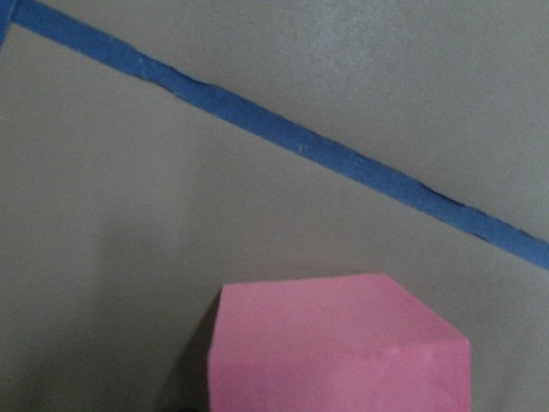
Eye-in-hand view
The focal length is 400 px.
**Question:** depth of pixel (18,189)
Tell me briefly.
**Answer:** 141 mm or so.

**Question:** Is pixel (505,115) or is pixel (371,347) the farther one from the camera? Tell me briefly.
**Answer:** Pixel (505,115) lies farther out.

**Question:** How far does pixel (335,290) lie from the point of view of this shot? Tell me briefly.
**Answer:** It's roughly 136 mm from the lens.

**Question:** Find the real distance, not the image one, between pixel (409,81) and pixel (371,347). Tell me briefly.
**Answer:** Estimated: 100 mm.

**Question:** Estimate the real-world distance between pixel (395,159) and pixel (335,290). Tell me briefly.
**Answer:** Close to 55 mm.

